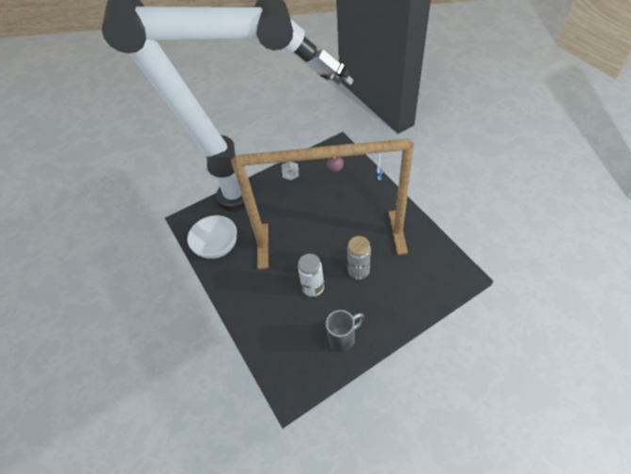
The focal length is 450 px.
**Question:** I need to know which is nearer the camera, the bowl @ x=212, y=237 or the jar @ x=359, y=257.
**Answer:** the jar

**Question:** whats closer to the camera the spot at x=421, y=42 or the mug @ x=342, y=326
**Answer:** the mug @ x=342, y=326

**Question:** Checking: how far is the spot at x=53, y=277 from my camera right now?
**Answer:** 2.45 m

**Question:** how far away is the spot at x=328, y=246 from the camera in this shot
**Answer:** 1.37 m

